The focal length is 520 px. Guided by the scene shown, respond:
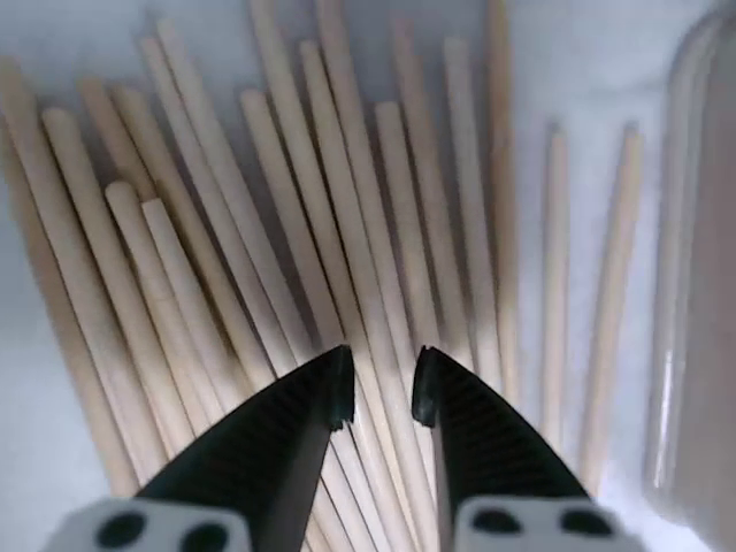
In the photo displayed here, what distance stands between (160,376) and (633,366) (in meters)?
0.13

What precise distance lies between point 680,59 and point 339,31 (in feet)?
0.30

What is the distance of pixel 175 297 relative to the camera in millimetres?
129

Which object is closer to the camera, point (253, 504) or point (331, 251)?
point (253, 504)

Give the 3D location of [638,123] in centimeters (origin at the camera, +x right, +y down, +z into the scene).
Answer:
(7.0, -4.1, 14.0)

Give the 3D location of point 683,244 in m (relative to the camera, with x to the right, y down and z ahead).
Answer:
(0.086, -0.009, 0.148)

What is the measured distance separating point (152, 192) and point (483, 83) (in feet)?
0.28

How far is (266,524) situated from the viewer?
7.7cm

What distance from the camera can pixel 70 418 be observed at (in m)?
0.14

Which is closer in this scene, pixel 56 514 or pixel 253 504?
pixel 253 504

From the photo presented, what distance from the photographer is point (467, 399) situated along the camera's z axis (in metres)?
0.11

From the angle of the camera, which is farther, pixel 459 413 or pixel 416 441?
pixel 416 441

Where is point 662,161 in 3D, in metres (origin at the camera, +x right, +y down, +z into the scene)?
(0.078, -0.031, 0.143)

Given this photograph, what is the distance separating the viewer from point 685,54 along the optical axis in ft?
0.45

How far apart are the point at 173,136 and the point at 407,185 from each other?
5.8 centimetres

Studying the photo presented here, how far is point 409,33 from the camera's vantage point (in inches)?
4.95

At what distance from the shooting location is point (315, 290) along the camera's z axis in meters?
0.13

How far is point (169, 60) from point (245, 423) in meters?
0.08

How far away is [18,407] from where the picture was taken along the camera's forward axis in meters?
0.13

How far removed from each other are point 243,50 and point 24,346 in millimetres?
90

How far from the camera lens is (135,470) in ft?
0.46
